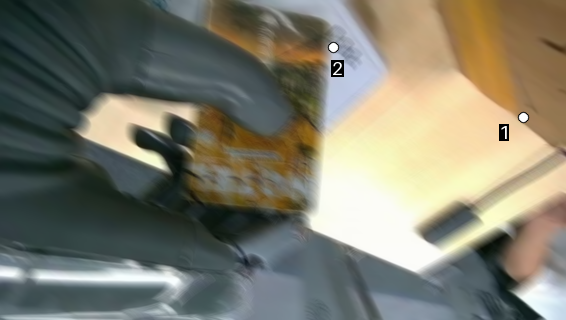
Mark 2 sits 16 cm from the camera.
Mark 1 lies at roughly 19 cm from the camera.
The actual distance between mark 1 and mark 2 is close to 14 cm.
